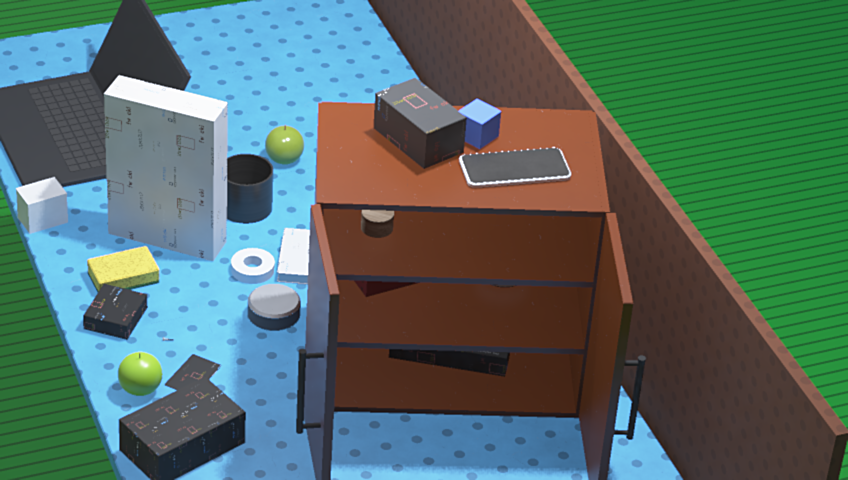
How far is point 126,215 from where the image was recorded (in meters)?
3.885

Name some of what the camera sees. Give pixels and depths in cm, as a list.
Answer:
- box [166, 167]: 379.5 cm

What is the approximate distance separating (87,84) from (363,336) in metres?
0.970

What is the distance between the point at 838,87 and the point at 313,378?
2.665 m

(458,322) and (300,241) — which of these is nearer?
(458,322)

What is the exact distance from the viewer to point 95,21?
228.21 inches

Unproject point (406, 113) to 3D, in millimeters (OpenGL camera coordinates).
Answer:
(-26, 185, -3436)

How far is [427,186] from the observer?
340.7cm

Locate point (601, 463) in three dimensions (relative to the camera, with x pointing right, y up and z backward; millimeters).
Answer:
(257, -324, -3409)

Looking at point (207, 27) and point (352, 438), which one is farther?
point (207, 27)

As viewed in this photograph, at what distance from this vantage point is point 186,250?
3886 mm

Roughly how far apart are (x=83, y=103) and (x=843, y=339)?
176.1 cm

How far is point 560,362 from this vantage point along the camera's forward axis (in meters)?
3.716

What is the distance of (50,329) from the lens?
191.89 inches

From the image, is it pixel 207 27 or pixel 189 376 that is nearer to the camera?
pixel 189 376

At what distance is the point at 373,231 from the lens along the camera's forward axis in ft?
11.515

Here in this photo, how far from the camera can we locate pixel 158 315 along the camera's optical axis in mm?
3765

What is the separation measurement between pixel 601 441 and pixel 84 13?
279.2 cm
